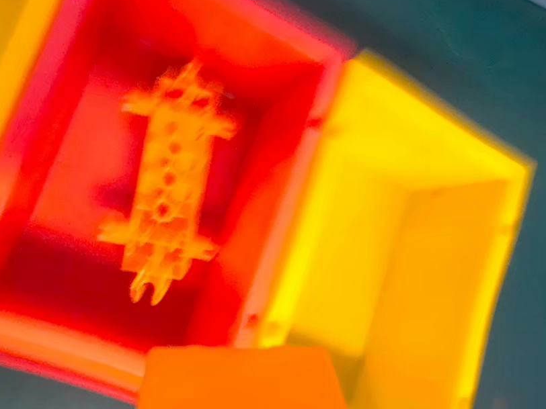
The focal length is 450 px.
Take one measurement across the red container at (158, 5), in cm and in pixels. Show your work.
True size ≈ 11.6 cm
Edges: (15, 113), (286, 228)
Size in the image = √((286 - 15)² + (228 - 113)²) = 294 px
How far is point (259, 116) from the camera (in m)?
0.270
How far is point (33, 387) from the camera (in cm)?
23.6
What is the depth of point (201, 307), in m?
0.244
